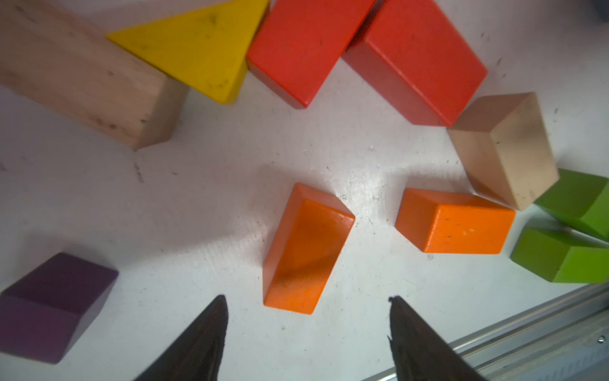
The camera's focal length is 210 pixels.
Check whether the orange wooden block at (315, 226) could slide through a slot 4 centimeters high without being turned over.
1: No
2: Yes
2: Yes

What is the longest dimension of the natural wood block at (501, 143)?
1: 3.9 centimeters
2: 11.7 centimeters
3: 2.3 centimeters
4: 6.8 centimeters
4: 6.8 centimeters

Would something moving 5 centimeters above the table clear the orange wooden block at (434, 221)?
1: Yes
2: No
1: Yes

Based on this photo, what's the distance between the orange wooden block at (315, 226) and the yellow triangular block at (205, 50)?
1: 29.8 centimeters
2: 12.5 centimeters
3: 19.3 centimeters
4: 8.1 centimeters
4: 8.1 centimeters

